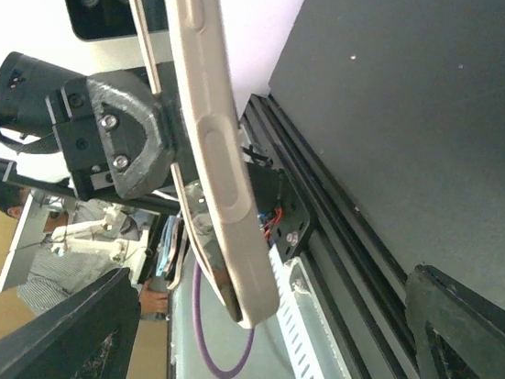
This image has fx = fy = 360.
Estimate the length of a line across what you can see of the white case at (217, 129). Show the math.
Actual size ≈ 1.2 cm
Opposite edges: (189, 135), (238, 126)
Apparent size = sqrt((238 - 189)^2 + (135 - 126)^2) = 50 px
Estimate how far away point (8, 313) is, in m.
2.830
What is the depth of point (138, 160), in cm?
16.8
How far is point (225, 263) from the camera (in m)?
0.095
